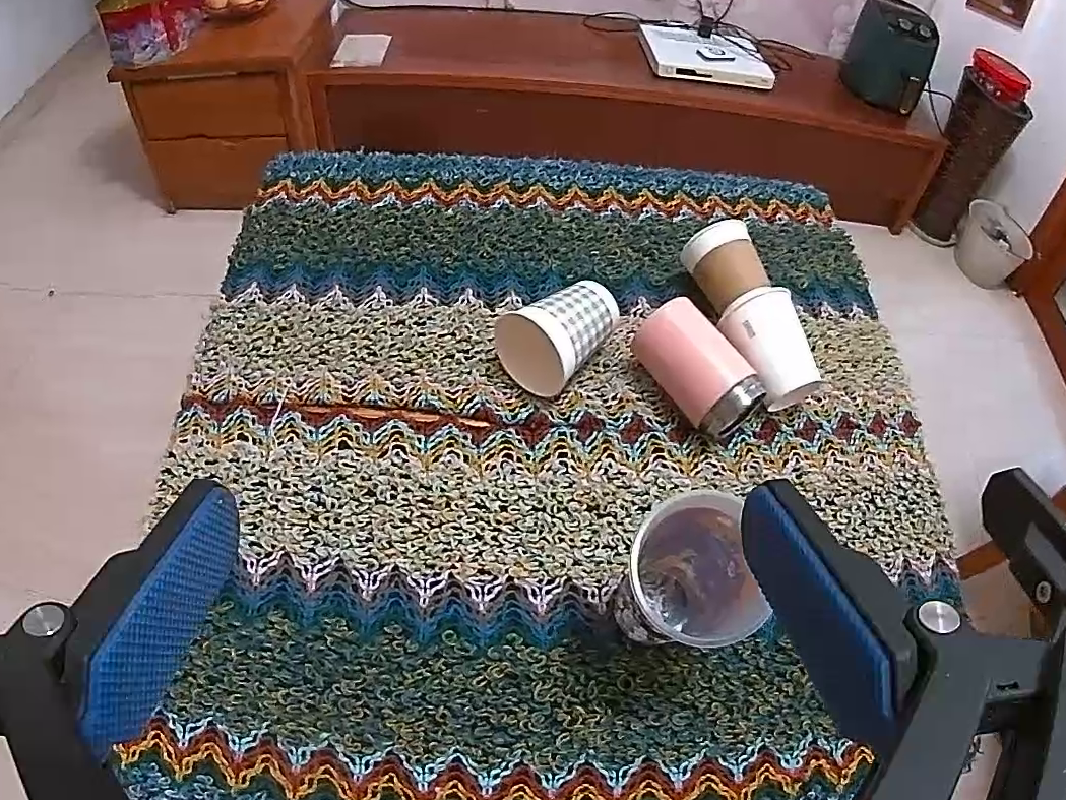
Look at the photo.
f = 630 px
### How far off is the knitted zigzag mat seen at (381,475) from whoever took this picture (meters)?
about 0.447 m

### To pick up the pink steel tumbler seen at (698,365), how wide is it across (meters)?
about 0.064 m

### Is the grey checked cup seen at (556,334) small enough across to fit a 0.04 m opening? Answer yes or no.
no

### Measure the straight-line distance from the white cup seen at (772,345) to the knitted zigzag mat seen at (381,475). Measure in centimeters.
about 32.2 cm

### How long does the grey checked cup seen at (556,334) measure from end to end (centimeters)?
about 10.2 cm

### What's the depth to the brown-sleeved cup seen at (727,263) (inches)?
about 20.5 in

